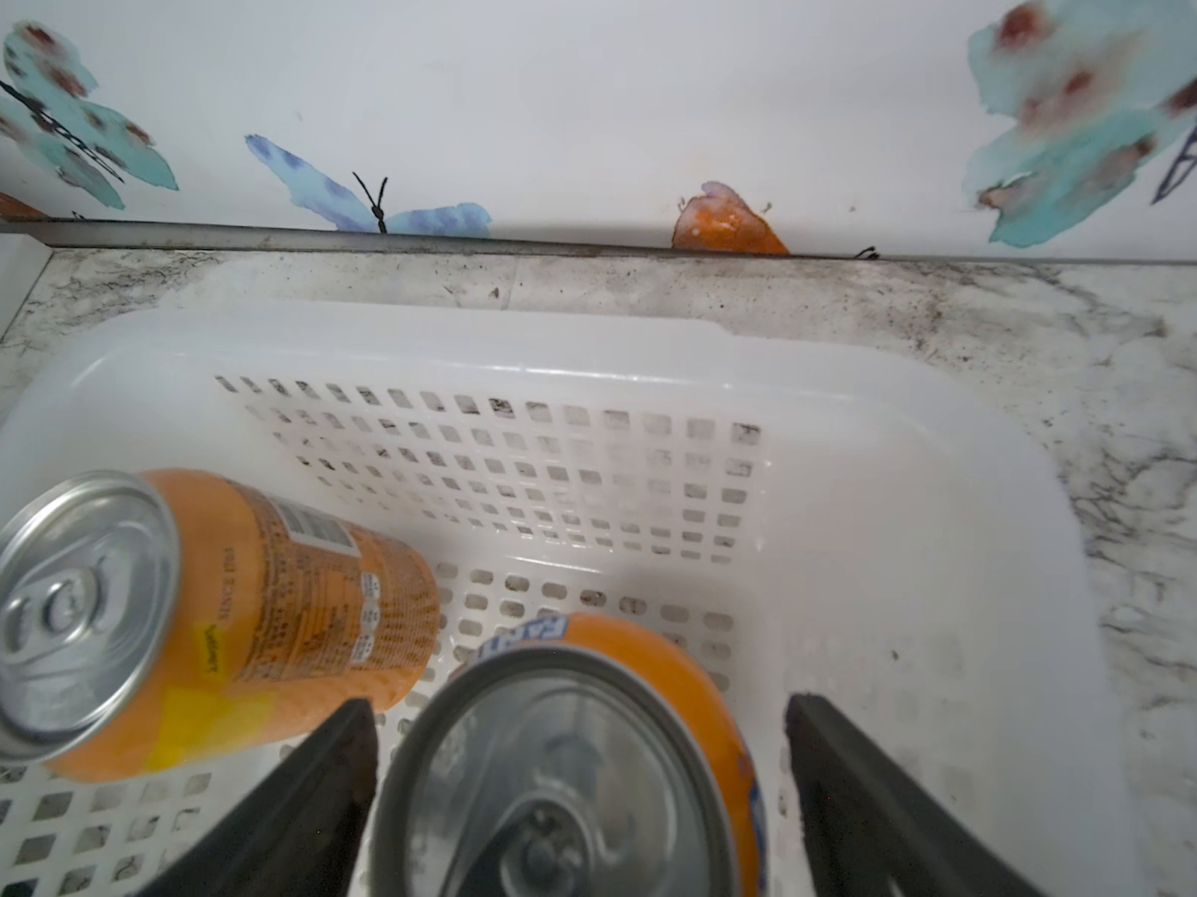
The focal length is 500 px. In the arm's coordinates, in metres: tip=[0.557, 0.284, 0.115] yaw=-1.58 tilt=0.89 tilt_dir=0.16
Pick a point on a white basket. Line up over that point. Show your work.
White basket: at (470, 342)
Going straight down, the gripper lands at: (573, 732)
Offset right in the picture ≈ -0.025 m
Offset up in the picture ≈ 0.081 m
Picture right, in the arm's axes = (cos(yaw), sin(yaw)) = (cos(-1.58), sin(-1.58)) = (-0.009, -1.000)
Picture up, in the arm's axes = (-sin(yaw), cos(yaw)) = (1.000, -0.009)
Move = offset right × picture right + offset up × picture up = -0.025 × (-0.009, -1.000) + 0.081 × (1.000, -0.009) = (0.081, 0.024) m
Target = tip + move = (0.557, 0.284) + (0.081, 0.024) = (0.638, 0.308) m
Distance to move = √(0.081² + 0.024²) = 0.084 m
Lined up to begin with (within 0.02 m)? 0.084 ≥ 0.02, so no
